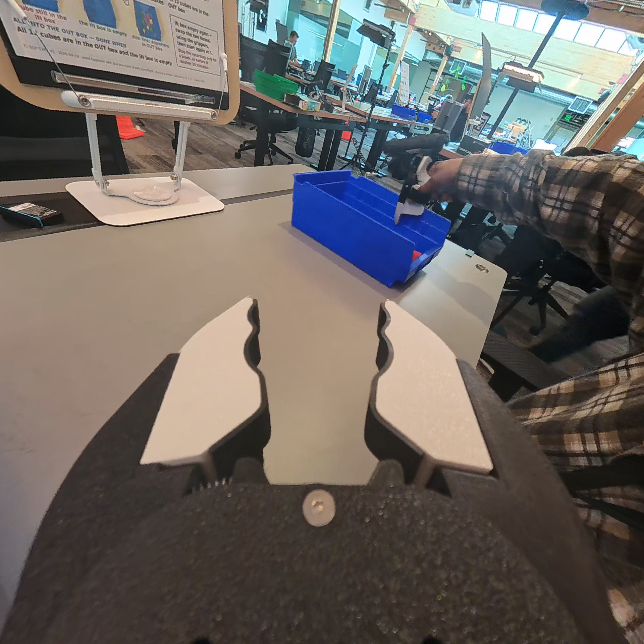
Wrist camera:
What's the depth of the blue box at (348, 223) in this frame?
Looks like 50.3cm.
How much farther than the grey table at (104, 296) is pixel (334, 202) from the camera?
I'd say 16.9cm.
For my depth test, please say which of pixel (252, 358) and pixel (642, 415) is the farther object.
Farther: pixel (642, 415)
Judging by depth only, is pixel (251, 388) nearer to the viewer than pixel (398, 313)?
yes
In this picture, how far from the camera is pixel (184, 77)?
42.0cm.
